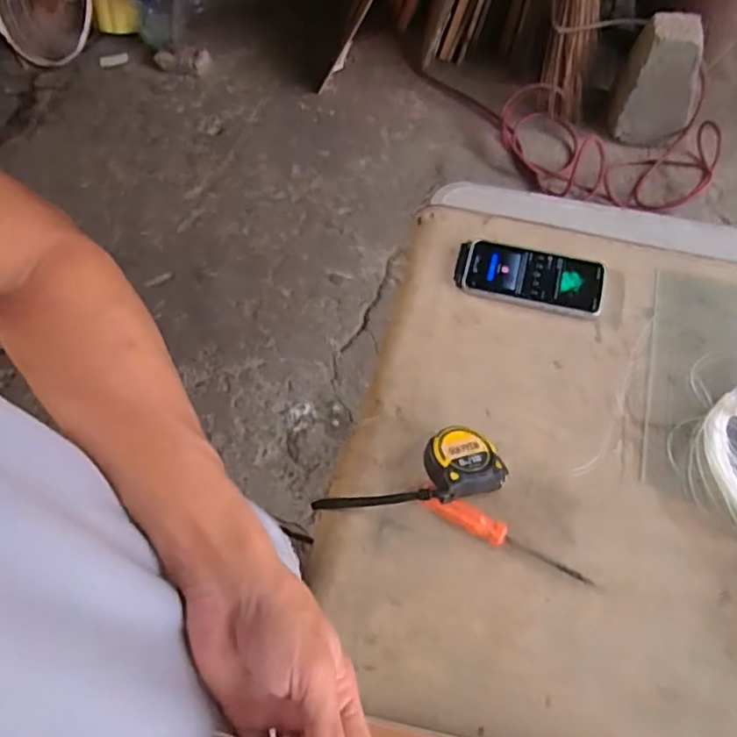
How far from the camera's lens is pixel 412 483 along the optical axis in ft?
2.027

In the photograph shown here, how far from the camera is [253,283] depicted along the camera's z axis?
5.662ft

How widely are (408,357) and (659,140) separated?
1.544 m

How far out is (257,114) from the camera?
2.066 m

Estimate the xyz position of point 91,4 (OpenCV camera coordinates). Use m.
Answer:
(-1.003, -1.318, 2.221)

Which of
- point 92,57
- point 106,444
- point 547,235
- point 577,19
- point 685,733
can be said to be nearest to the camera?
point 106,444

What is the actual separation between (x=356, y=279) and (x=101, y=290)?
1.379 m

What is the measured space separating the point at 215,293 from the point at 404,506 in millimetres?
1281

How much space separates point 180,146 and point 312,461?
49.45 inches

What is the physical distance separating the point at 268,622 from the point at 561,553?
1.204ft

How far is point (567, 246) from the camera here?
2.417 feet

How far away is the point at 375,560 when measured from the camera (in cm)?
58.4

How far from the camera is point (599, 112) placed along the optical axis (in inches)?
84.03

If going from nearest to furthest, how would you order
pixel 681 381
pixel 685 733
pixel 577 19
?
pixel 685 733, pixel 681 381, pixel 577 19

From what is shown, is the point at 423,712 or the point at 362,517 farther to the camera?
the point at 362,517

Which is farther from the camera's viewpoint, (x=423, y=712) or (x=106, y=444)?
(x=423, y=712)

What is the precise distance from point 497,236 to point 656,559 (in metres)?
0.400

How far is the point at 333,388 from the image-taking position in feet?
5.047

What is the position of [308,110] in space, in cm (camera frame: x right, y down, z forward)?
(-19.8, -85.0, 201.6)

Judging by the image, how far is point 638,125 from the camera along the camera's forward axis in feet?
5.949

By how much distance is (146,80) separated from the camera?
7.297 feet

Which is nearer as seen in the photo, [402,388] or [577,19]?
[402,388]

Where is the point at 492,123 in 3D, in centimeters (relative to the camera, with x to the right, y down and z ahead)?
(41.5, -82.0, 204.8)
